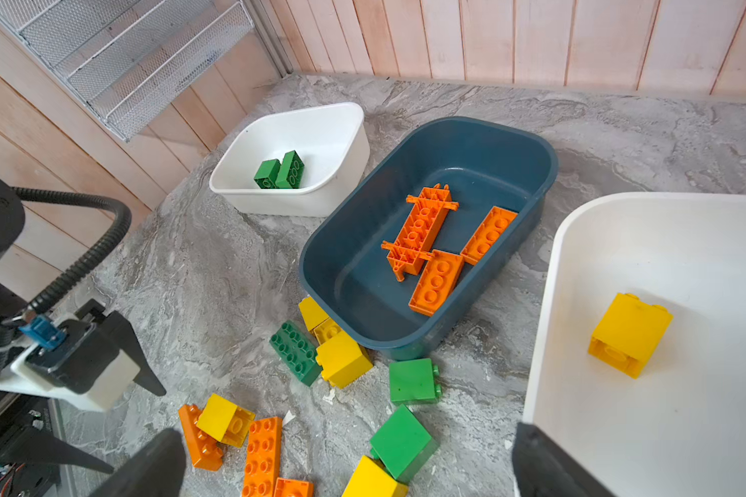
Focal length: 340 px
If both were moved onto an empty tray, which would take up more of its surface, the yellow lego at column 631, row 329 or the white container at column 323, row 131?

the white container

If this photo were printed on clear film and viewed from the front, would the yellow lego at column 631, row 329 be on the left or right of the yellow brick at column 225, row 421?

right

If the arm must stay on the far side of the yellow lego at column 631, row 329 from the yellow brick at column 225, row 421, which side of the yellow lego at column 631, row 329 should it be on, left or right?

right

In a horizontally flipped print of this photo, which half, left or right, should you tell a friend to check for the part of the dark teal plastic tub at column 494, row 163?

left

